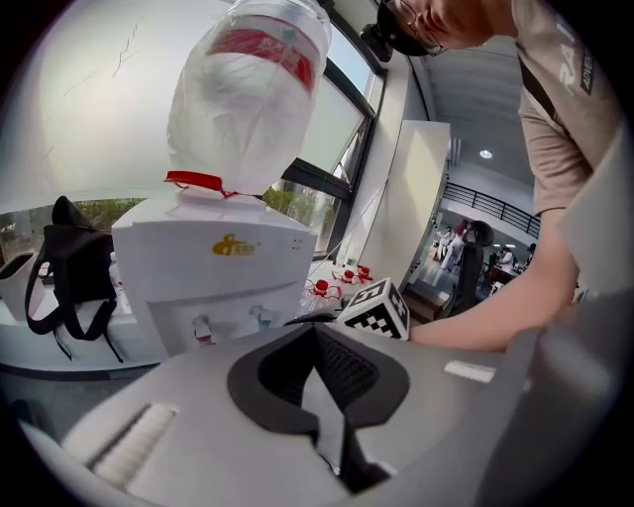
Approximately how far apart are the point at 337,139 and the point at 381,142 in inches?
16.29

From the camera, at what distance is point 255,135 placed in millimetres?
173

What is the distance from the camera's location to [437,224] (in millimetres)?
1397

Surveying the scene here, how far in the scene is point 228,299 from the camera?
0.226 metres

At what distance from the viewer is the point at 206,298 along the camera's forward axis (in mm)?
197

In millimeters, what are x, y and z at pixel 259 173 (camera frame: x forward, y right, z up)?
(228, -96, 135)

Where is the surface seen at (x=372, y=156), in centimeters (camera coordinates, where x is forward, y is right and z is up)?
(118.6, 52.8, 88.1)

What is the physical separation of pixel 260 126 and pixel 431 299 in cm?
254.7

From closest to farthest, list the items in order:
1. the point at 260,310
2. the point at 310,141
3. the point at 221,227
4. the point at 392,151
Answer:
the point at 221,227 < the point at 260,310 < the point at 310,141 < the point at 392,151

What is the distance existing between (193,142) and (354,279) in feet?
3.545

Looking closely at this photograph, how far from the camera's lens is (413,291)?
75.82 inches

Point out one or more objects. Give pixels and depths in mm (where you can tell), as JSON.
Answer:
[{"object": "dispenser", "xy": [213, 272], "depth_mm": 174}, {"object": "plastic-wrapped water bottle", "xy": [249, 90]}]

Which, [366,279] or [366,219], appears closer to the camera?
[366,279]

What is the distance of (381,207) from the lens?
3.901ft

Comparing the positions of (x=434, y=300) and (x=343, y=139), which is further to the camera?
(x=434, y=300)

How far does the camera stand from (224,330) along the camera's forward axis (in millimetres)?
242

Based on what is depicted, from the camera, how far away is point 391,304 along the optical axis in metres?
0.145

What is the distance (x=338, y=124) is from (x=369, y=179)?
1.826 ft
